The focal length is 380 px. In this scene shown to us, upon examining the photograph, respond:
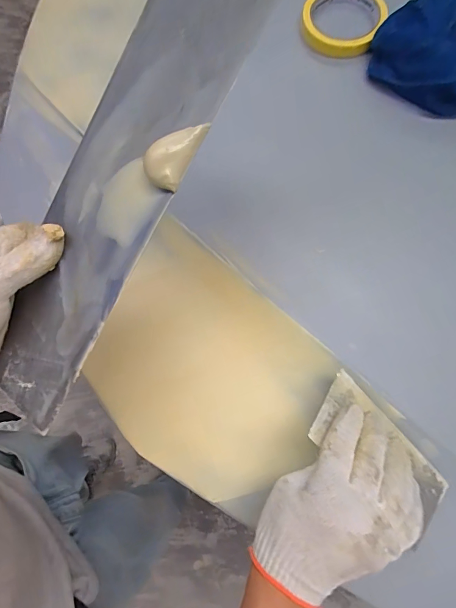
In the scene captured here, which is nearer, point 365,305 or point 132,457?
point 365,305

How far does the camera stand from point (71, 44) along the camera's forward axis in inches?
21.06

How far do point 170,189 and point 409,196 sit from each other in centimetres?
37.6

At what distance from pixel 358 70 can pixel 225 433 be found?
44.1 centimetres

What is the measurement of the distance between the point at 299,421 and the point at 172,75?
1.058 feet

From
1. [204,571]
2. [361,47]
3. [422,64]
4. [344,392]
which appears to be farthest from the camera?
[204,571]

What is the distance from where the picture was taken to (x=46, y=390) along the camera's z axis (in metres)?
0.272

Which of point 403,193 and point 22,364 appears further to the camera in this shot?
point 403,193

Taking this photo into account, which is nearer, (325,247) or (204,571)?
(325,247)

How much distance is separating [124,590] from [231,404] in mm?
351

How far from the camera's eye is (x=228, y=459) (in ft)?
1.289

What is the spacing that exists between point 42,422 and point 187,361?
178mm

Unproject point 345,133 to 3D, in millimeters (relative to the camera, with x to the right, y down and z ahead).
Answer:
(140, -202, 473)

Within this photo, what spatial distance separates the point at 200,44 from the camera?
0.817ft

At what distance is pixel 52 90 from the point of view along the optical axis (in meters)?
0.548

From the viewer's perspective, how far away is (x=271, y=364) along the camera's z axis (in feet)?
1.350

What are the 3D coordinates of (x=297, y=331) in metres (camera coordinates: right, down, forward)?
(0.072, 0.030, 0.407)

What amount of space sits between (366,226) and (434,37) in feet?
0.675

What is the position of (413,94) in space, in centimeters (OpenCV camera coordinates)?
(19.9, -22.6, 43.5)

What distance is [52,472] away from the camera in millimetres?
575

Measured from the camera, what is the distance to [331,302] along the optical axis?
580mm

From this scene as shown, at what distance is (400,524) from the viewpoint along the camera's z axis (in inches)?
11.56

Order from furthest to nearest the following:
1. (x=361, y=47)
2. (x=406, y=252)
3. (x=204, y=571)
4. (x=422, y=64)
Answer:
1. (x=204, y=571)
2. (x=406, y=252)
3. (x=361, y=47)
4. (x=422, y=64)
